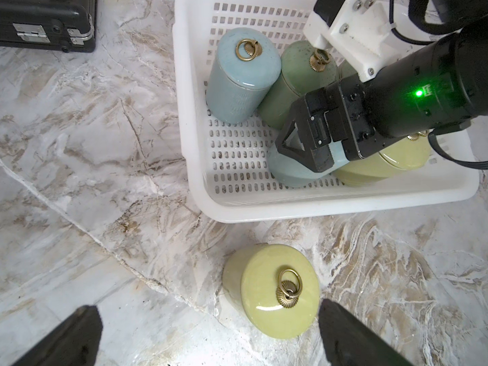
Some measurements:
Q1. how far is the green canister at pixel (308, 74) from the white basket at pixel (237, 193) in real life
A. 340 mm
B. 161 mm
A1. B. 161 mm

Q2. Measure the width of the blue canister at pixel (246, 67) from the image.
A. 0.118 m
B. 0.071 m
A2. B. 0.071 m

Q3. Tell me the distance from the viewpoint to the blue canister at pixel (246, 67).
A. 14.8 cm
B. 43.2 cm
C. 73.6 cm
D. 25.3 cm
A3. D. 25.3 cm

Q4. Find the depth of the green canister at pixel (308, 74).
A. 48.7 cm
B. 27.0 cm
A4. B. 27.0 cm

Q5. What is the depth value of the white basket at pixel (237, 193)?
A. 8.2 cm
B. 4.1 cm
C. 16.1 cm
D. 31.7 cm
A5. D. 31.7 cm

